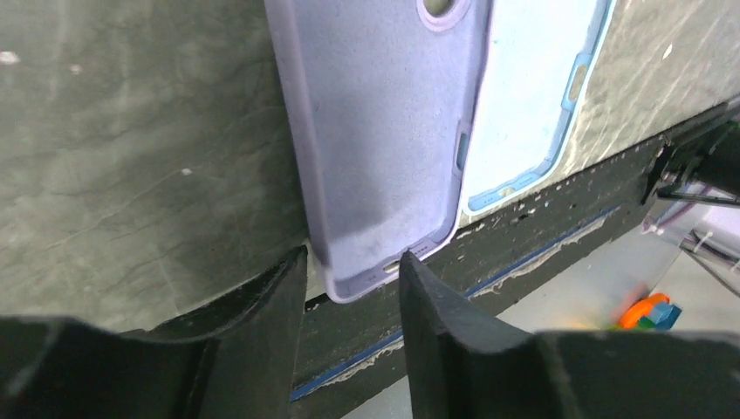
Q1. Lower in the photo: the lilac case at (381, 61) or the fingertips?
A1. The fingertips.

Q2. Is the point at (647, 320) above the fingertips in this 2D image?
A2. No.

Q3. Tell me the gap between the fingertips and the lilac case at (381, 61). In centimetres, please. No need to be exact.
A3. 7 cm.

